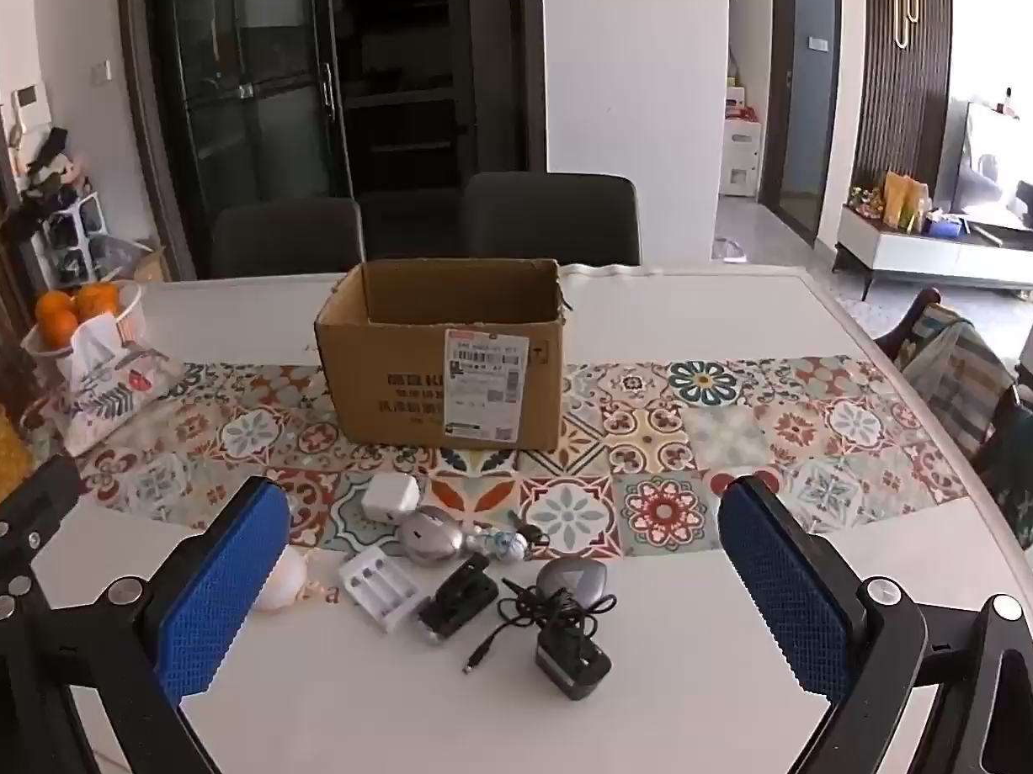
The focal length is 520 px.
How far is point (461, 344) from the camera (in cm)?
45.5
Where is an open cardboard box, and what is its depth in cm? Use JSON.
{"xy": [441, 365], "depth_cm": 47.0}
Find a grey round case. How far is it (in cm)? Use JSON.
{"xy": [428, 538], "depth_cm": 40.7}
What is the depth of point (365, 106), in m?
3.315
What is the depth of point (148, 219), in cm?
174.9
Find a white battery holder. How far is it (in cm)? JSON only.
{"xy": [376, 585], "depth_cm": 39.1}
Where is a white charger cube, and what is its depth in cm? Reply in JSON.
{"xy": [390, 495], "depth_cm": 44.8}
